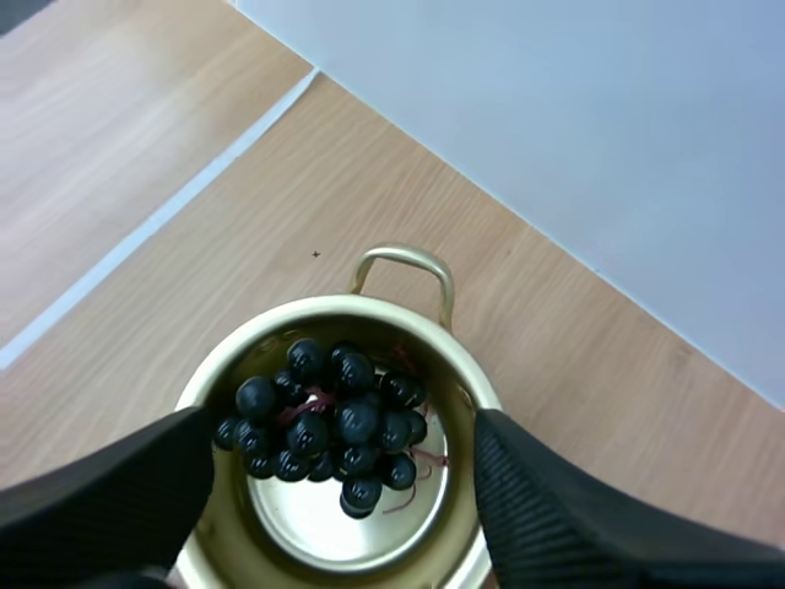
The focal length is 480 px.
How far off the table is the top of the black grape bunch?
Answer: 8.6 cm.
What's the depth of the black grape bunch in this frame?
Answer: 22.6 cm.
